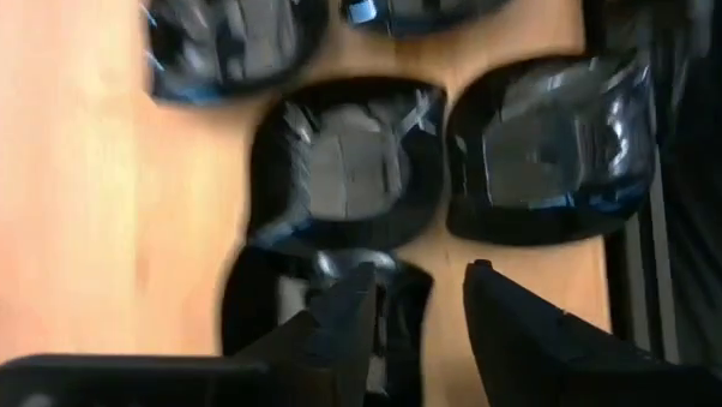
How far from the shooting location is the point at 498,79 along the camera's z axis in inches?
5.95

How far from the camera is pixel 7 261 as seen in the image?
0.202 metres

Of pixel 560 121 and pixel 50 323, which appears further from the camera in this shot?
pixel 50 323

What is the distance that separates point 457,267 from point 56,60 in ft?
0.749

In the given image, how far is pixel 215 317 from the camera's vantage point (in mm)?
186

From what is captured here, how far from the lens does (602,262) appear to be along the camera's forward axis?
0.157 meters

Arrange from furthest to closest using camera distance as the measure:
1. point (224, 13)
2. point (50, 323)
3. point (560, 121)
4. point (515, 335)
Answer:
point (50, 323), point (224, 13), point (560, 121), point (515, 335)

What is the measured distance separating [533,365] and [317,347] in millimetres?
37

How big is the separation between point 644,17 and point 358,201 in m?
0.137

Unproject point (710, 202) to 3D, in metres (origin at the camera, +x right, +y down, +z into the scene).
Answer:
(0.155, -0.001, 0.166)

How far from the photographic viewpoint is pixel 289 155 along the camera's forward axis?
160mm

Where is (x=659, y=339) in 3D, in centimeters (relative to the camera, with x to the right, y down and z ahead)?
(12.2, 5.5, 15.3)

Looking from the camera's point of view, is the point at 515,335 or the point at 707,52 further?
the point at 707,52

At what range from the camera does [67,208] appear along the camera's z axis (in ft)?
0.661

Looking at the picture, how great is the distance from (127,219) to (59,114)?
2.64 inches

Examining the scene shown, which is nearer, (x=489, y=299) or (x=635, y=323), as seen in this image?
(x=489, y=299)

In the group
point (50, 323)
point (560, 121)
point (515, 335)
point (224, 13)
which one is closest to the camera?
point (515, 335)

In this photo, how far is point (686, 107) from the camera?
157mm

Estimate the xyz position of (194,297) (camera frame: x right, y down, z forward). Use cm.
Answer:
(-8.1, 4.6, 19.0)

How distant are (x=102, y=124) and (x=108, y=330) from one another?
0.344 feet

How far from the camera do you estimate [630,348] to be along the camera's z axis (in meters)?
0.059

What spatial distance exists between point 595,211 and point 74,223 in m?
0.244

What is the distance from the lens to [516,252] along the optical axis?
0.161m
